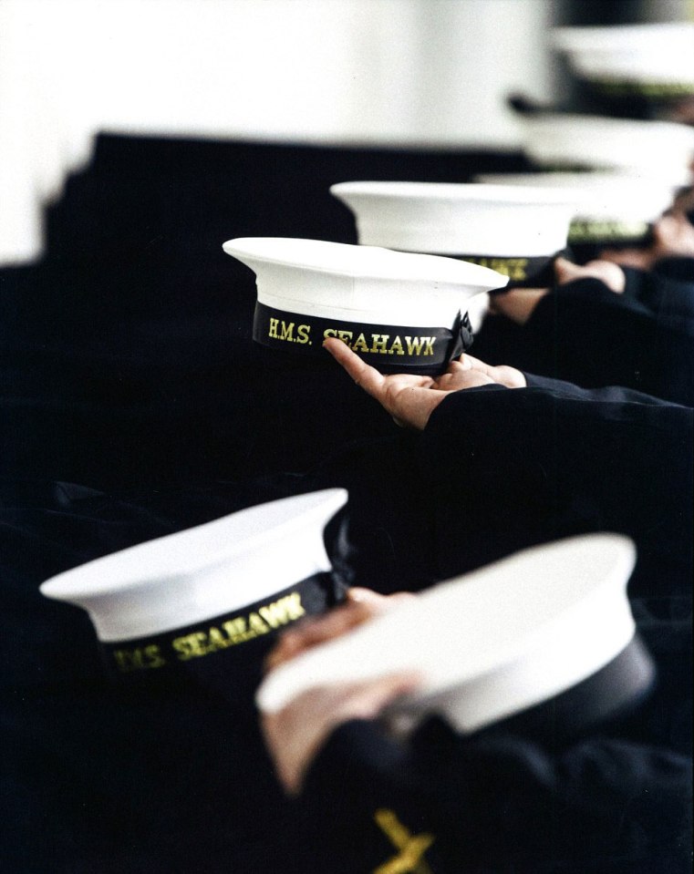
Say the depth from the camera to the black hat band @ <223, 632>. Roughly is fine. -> 122 centimeters
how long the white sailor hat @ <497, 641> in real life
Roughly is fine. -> 25 centimeters
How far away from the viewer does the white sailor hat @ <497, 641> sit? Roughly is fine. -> 101 centimeters
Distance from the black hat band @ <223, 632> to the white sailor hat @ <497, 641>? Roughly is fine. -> 28 centimeters
